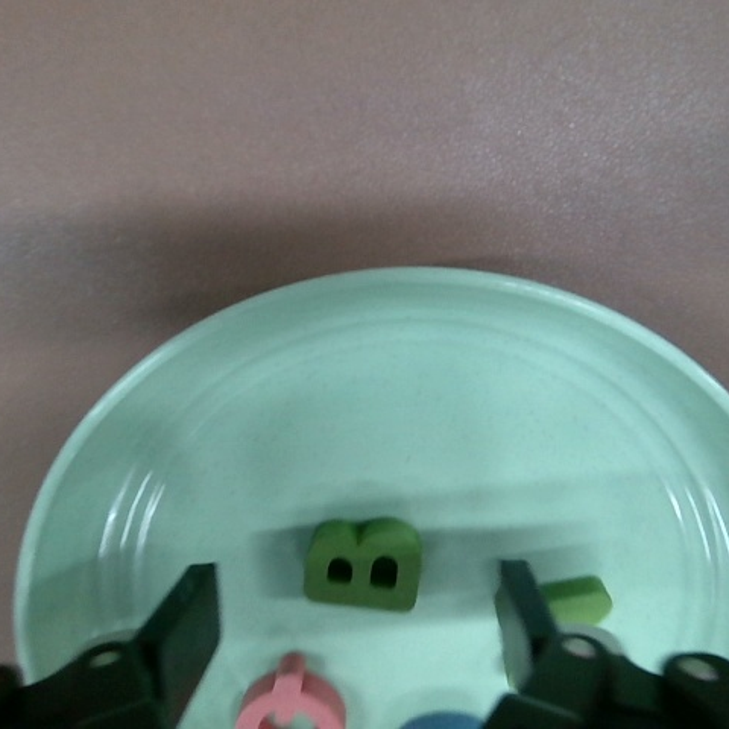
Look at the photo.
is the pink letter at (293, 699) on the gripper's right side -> no
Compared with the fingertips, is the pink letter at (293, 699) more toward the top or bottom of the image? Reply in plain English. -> The pink letter at (293, 699) is closer to the bottom edge than the fingertips.
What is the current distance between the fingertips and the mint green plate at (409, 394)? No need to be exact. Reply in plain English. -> Straight-line range from the fingertips to the mint green plate at (409, 394): 6 cm.
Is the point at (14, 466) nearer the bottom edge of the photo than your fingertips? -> No.
